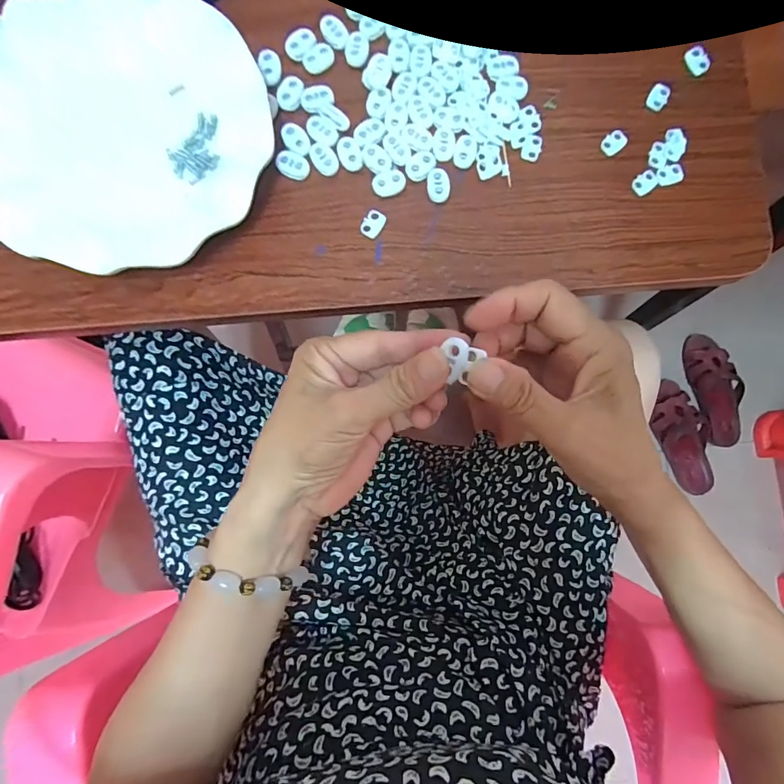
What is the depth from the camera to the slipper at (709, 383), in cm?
82.4
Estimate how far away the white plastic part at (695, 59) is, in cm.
31.7
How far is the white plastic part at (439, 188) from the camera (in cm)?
30.1
